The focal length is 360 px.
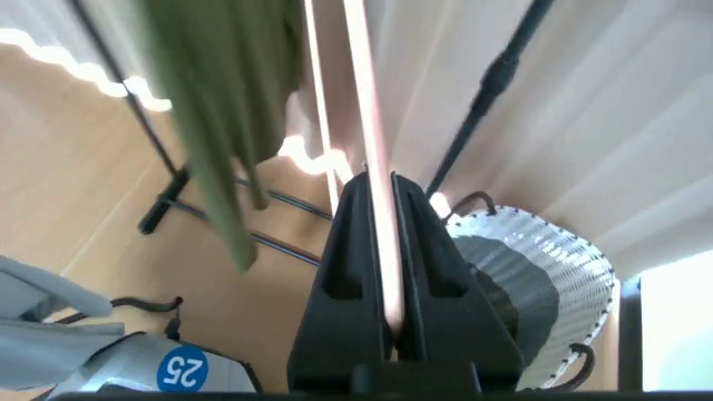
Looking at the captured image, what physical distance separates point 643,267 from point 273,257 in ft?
3.686

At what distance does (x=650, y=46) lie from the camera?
2.160 ft

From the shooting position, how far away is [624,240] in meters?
1.051

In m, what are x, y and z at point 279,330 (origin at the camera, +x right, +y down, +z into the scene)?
(-0.207, 0.361, 1.010)

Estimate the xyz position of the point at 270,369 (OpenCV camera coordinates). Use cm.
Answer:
(-22.4, 45.3, 97.2)

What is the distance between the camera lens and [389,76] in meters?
0.866

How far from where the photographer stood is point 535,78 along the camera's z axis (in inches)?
30.85

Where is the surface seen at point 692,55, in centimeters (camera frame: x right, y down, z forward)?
(61.1, -26.2, 65.2)

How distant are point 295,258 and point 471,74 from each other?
27.11 inches

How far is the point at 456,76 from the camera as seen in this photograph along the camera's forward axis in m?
0.820

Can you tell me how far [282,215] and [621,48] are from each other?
0.913 meters

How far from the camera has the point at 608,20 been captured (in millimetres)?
633

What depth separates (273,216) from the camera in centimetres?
112.5

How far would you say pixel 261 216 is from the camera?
113.1 cm

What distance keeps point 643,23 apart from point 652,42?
51mm

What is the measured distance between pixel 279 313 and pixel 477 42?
83.9 centimetres

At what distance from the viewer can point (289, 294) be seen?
3.439ft
